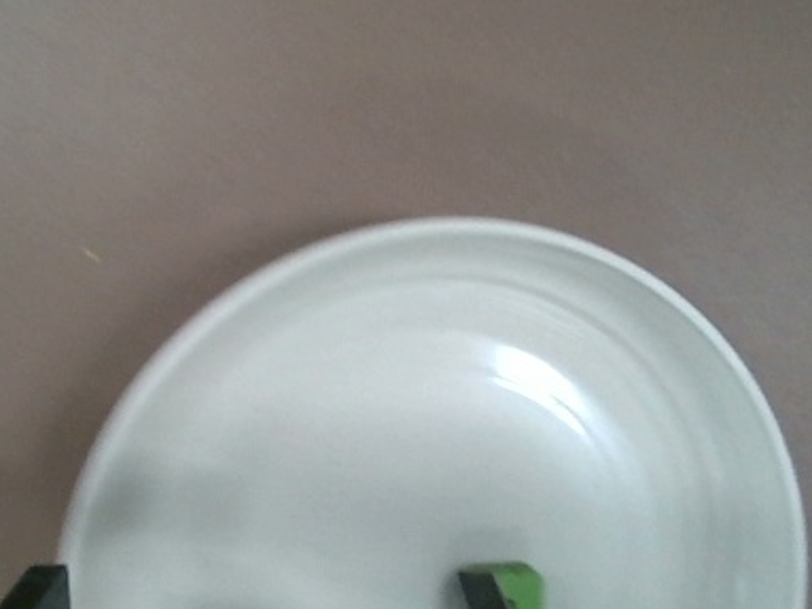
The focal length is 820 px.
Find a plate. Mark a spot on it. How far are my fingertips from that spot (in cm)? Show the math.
Where the fingertips would meet: at (267, 603), depth ≈ 16.4 cm
Plate: at (338, 408), depth ≈ 22.0 cm
Ahead = object depth - fingertip depth = 22.0 - 16.4 = 5.6 cm
Right of the fingertips ≈ 1.5 cm
Down from the fingertips ≈ -3.2 cm
Straight-line distance = sqrt(ahead^2 + right^2 + down^2) = sqrt(5.6^2 + 1.5^2 + (-3.2)^2) = 6.6 cm
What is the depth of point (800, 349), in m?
0.246
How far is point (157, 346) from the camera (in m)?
0.221
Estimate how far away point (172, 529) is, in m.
0.211
